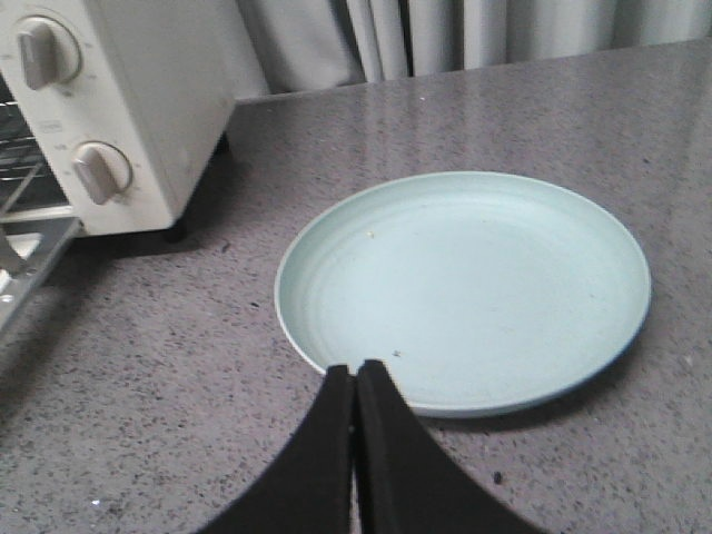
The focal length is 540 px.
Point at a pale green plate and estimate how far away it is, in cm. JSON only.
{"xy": [495, 288], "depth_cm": 31.4}
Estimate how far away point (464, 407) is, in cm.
22.7
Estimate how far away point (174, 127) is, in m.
0.379
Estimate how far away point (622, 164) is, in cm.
40.9
